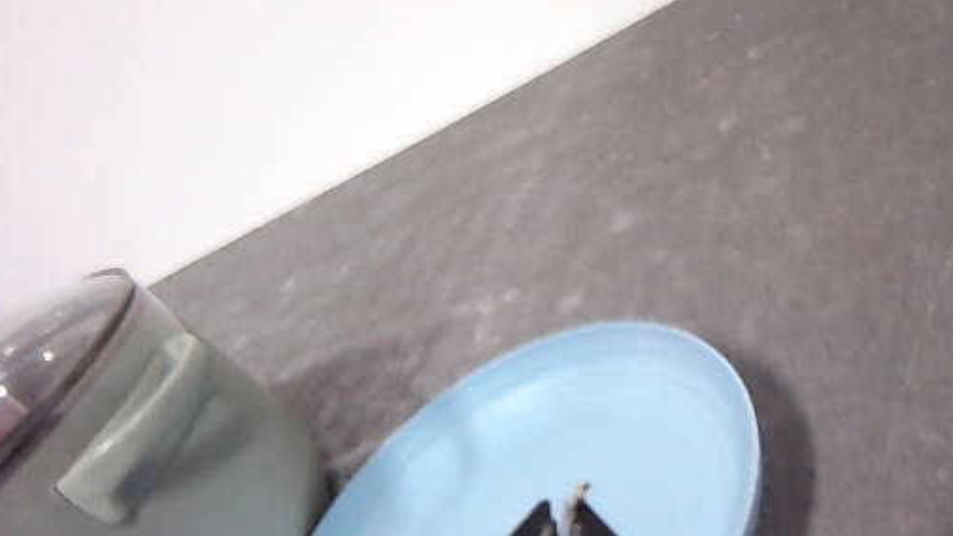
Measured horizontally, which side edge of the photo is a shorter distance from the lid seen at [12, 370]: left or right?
left
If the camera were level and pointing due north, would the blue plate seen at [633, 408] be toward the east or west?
east
